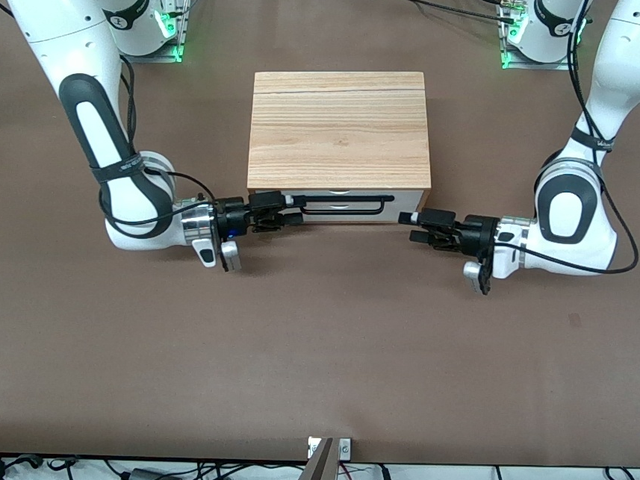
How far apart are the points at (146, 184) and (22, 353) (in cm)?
58.1
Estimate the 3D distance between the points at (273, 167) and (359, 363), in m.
0.44
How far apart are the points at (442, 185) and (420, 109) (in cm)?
24.0
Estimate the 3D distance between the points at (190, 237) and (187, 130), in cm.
42.6
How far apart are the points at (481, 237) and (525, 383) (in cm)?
37.8
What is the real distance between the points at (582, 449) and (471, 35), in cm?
101.0
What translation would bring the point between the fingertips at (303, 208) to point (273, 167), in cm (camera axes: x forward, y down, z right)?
-2.1, -7.8, -5.5
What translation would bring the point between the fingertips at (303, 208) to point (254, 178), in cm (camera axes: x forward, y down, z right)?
-2.7, -5.7, -9.1
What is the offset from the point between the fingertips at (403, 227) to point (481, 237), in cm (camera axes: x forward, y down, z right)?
-9.3, 1.8, 12.0
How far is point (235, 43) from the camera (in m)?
1.28
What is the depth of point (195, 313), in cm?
105.4
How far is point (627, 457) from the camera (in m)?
0.96
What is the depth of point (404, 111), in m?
0.97
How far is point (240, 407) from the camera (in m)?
0.99
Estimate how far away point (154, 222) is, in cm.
75.3
